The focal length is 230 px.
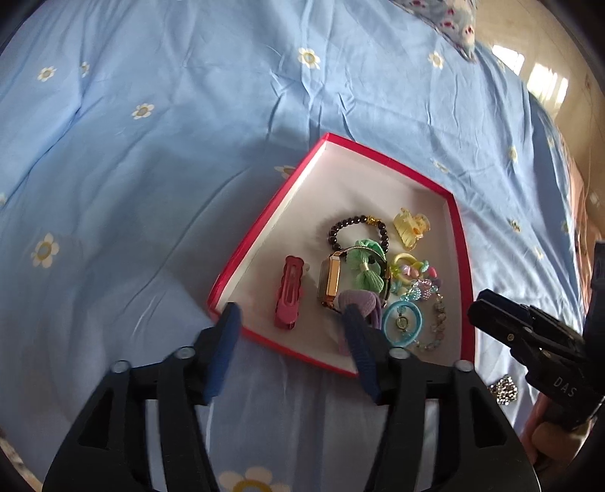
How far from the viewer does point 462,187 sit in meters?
0.333

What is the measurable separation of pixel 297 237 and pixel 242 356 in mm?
111

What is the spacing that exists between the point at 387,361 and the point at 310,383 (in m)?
0.085

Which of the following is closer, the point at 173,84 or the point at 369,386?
the point at 369,386

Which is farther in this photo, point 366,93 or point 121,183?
point 366,93

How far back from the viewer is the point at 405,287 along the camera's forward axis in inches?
7.52

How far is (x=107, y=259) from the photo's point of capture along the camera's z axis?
165 millimetres

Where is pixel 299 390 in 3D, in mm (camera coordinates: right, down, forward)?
(5, 92, 134)

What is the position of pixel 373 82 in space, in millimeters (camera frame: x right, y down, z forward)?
(162, -333, 359)

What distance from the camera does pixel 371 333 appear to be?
8.8cm

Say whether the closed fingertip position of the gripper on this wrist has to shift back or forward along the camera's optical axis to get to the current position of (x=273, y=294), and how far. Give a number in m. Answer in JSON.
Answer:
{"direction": "forward", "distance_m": 0.039}

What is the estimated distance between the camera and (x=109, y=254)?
0.554 feet

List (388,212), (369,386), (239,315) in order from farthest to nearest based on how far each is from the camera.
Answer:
(388,212) → (239,315) → (369,386)

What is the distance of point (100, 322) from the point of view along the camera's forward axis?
12.8cm

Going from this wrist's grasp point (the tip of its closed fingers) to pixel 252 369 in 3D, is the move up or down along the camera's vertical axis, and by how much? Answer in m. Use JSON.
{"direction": "down", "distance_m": 0.043}

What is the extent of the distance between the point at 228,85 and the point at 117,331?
40.9 centimetres

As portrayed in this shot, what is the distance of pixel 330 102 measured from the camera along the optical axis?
36.6 cm

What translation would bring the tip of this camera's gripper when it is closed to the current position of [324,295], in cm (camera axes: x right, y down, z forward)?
(2.3, -0.2, 3.1)

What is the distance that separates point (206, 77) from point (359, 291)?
0.433 m

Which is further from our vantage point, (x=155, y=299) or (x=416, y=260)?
(x=416, y=260)

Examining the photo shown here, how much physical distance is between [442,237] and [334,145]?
0.635 feet

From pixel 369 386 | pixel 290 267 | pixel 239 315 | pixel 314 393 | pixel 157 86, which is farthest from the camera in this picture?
pixel 157 86

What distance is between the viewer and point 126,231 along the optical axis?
18.6 cm

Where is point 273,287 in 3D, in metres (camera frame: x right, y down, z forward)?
(-0.014, 0.028, 0.173)

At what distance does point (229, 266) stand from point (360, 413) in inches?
5.34

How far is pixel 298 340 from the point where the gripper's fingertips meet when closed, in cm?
3.5

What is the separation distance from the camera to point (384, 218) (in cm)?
24.8
